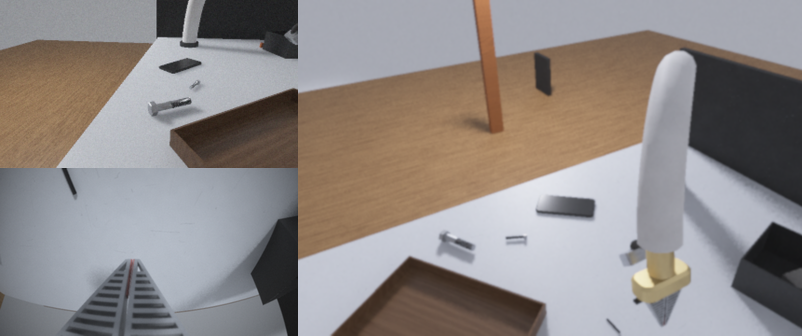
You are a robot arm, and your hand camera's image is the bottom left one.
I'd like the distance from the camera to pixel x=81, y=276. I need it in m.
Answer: 0.207
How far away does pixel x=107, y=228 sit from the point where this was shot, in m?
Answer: 0.133
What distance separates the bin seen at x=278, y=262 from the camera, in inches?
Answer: 5.2
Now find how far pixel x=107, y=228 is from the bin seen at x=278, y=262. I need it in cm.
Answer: 24.7
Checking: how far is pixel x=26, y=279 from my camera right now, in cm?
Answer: 22.8
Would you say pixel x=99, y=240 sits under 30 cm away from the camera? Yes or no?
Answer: Yes.
